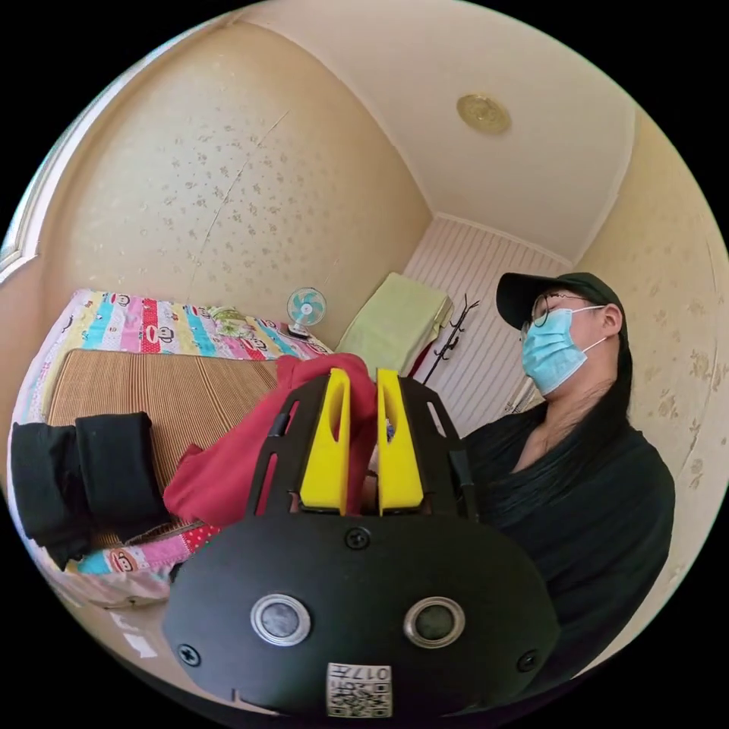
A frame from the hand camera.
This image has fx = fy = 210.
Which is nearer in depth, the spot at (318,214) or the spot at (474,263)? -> Between the spot at (474,263) and the spot at (318,214), the nearer to the camera turns out to be the spot at (318,214).
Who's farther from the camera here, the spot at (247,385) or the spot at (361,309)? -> Of the spot at (247,385) and the spot at (361,309), the more remote from the camera is the spot at (361,309).
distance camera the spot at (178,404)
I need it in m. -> The spot at (178,404) lies at roughly 0.59m from the camera.
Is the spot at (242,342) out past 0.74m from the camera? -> yes
